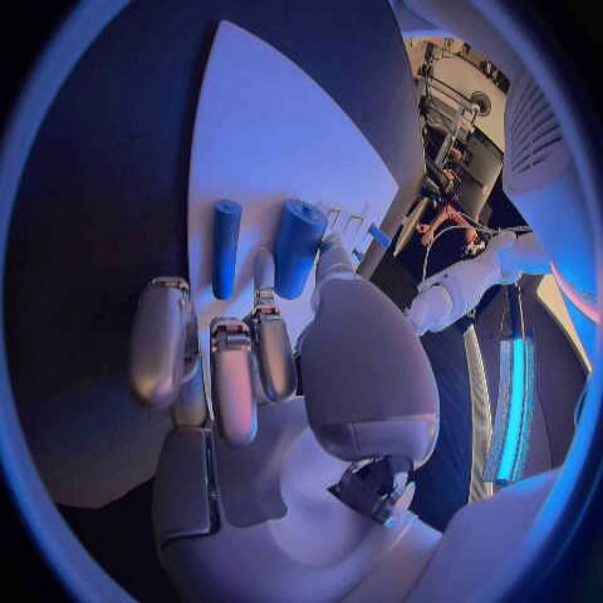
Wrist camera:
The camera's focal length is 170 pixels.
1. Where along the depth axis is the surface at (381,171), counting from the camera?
approx. 0.196 meters
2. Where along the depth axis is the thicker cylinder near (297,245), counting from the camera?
approx. 0.114 meters
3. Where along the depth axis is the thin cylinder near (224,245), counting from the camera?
approx. 0.083 meters
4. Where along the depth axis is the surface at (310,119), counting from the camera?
approx. 0.086 meters
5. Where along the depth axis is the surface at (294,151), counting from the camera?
approx. 0.095 meters
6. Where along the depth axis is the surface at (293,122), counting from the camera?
approx. 0.080 meters
